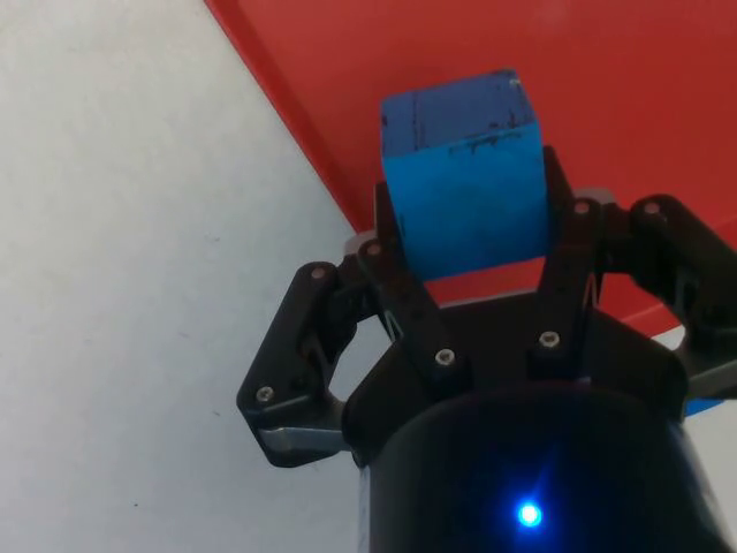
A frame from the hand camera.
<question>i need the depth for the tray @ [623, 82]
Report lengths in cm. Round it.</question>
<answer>36cm</answer>
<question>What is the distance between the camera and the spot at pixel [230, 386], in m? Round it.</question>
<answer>0.46m</answer>
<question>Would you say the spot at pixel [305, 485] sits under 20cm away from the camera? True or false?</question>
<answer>false</answer>
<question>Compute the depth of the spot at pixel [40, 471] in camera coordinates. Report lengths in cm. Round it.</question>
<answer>50cm</answer>
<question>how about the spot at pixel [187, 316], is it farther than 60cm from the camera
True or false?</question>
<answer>false</answer>
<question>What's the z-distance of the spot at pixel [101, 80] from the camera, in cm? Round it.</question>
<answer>35cm</answer>
